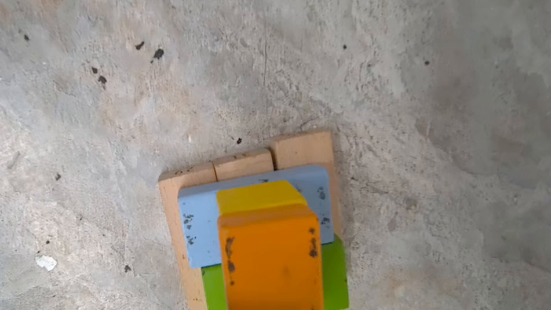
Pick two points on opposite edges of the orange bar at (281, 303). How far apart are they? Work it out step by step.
True size ~ 2.8 cm
Endpoints: (228, 306), (323, 301)
Apparent size = sqrt((323 - 228)**2 + (306 - 301)**2) = 95 px
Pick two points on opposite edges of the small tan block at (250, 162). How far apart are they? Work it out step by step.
True size ~ 2.5 cm
Endpoints: (214, 169), (272, 158)
Apparent size = sqrt((272 - 214)**2 + (169 - 158)**2) = 59 px
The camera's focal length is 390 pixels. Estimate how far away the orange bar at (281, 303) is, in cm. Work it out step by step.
Depth = focal length * true size / apparent size = 390 * 2.8 / 95 = 11.5 cm
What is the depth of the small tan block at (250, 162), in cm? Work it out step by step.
Depth = focal length * true size / apparent size = 390 * 2.5 / 59 = 16.5 cm
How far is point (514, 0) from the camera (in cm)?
17.4
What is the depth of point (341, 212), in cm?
19.0
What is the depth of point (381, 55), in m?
0.175
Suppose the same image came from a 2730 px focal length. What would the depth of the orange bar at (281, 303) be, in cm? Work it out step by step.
Depth = focal length * true size / apparent size = 2730 * 2.8 / 95 = 80.5 cm
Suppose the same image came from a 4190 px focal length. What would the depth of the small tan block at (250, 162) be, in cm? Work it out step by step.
Depth = focal length * true size / apparent size = 4190 * 2.5 / 59 = 177.5 cm
